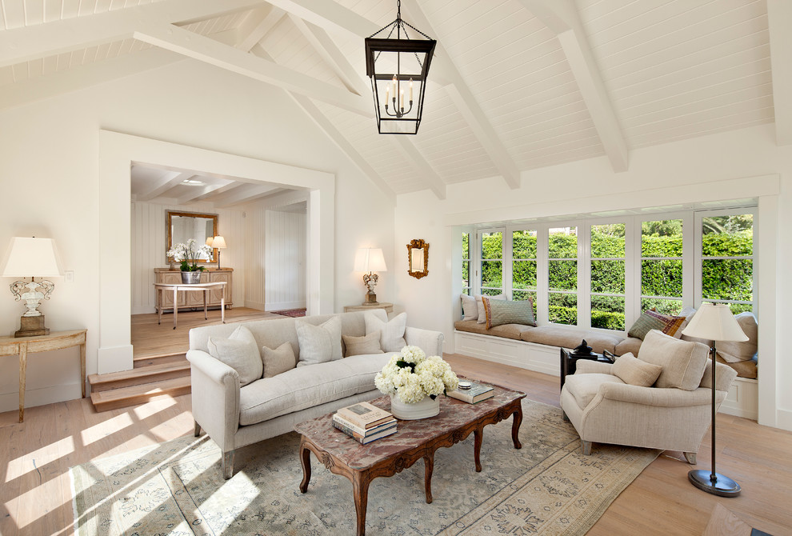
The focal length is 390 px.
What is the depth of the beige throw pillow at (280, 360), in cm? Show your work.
Edges: (262, 363), (295, 356)
Real size ≈ 27.5 cm
Apparent size = √((295 − 262)² + (363 − 356)²) = 34 px
Depth = focal length × real size / apparent size = 390 × 27.5 / 34 = 315.4 cm
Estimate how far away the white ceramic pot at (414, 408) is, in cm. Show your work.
Edges: (391, 407), (439, 407)
Real size ≈ 30.0 cm
Apparent size = 439 − 391 = 48 px
Depth = focal length × real size / apparent size = 390 × 30.0 / 48 = 243.8 cm
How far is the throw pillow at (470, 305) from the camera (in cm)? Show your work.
Edges: (466, 294), (469, 320)
Real size ≈ 38.3 cm
Apparent size = √((469 − 466)² + (320 − 294)²) = 26 px
Depth = focal length × real size / apparent size = 390 × 38.3 / 26 = 574.5 cm
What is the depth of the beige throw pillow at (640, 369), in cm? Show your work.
Edges: (614, 361), (656, 380)
Real size ≈ 32.9 cm
Apparent size = √((656 − 614)² + (380 − 361)²) = 46 px
Depth = focal length × real size / apparent size = 390 × 32.9 / 46 = 278.9 cm
